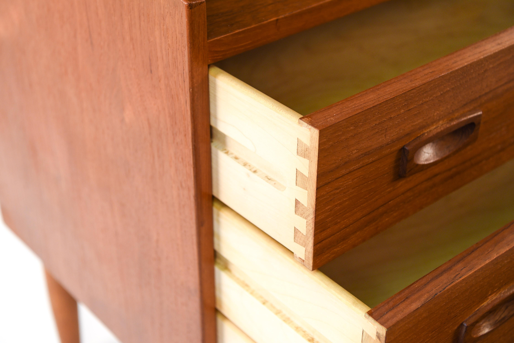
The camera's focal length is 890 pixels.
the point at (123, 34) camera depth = 78.6 cm
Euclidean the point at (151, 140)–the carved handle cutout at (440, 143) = 26.4 cm
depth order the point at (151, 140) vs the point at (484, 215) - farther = The point at (484, 215)
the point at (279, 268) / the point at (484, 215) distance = 33.3 cm
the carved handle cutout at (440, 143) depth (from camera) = 80.6 cm
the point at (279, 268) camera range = 78.7 cm
